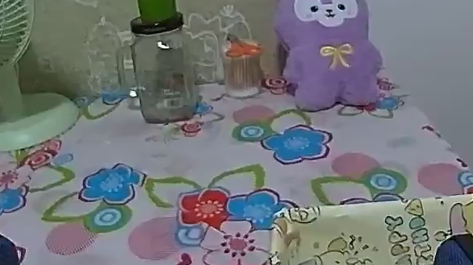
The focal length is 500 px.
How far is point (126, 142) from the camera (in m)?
0.642
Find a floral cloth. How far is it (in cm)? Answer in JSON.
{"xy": [156, 218], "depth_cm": 47.9}
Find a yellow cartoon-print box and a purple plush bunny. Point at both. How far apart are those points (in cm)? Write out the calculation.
Yellow cartoon-print box: at (375, 250), depth ~ 30.4 cm
Purple plush bunny: at (321, 18), depth ~ 68.0 cm
Offset in the image plane ~ 21.2 cm
Depth offset = 68.0 - 30.4 = 37.6 cm
Straight-line distance = sqrt(offset in the image plane**2 + depth offset**2) = sqrt(21.2**2 + 37.6**2) = 43.2 cm
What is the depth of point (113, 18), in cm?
78.3
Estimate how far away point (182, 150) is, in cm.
61.1
